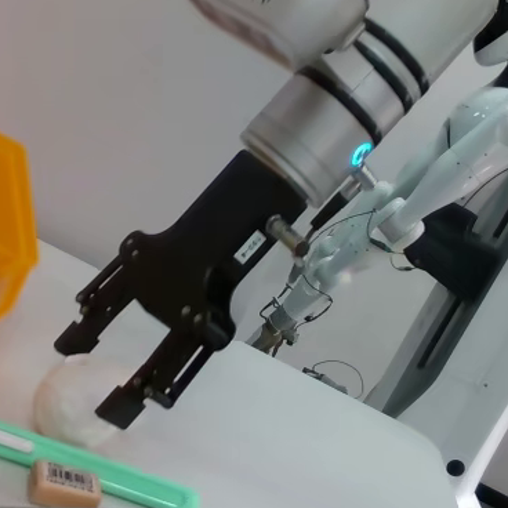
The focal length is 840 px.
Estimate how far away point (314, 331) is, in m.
2.643
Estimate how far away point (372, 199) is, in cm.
205.2
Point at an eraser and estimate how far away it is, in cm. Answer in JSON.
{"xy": [57, 485], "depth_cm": 39.7}
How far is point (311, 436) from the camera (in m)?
0.629
